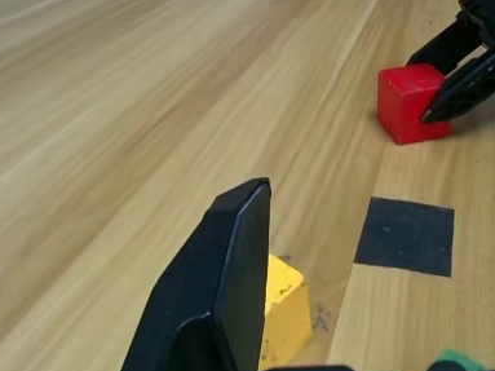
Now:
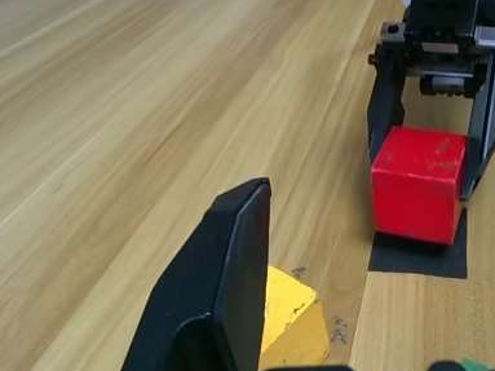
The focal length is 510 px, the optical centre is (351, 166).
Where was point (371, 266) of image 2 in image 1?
[357, 259]
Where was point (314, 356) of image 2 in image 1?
[296, 341]
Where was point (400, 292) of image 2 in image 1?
[384, 285]
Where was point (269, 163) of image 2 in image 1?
[261, 152]
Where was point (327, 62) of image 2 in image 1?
[324, 60]
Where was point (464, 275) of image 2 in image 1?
[448, 274]
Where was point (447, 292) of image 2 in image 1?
[431, 289]
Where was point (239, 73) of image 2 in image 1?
[236, 63]
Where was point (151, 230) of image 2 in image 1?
[138, 208]
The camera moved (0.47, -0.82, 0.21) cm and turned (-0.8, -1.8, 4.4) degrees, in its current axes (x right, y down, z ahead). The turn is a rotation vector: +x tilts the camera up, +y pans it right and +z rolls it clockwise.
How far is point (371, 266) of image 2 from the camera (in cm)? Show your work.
Match in image 1: (357, 259)
Lens distortion: small
Without the rotation = (357, 259) rotated by (0.8, 1.8, -4.4) degrees = (380, 250)
Disparity in y = 250 - 266 = -16 px
Pixels from centre = 250 - 166 = 84 px
Depth = (focal length * move down - pixels from centre * move ahead) / disparity = (510 * (-0.82) - 84 * 0.21) / (-16) = (-418.2 - 17.64) / (-16) = -435.84 / (-16) = 27.2 cm
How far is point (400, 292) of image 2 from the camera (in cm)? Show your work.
Match in image 1: (384, 285)
Lens distortion: small
Without the rotation = (384, 285) rotated by (0.8, 1.8, -4.4) degrees = (409, 274)
Disparity in y = 274 - 292 = -18 px
Pixels from centre = 274 - 166 = 108 px
Depth = (focal length * move down - pixels from centre * move ahead) / disparity = (510 * (-0.82) - 108 * 0.21) / (-18) = (-418.2 - 22.68) / (-18) = -440.88 / (-18) = 24.5 cm
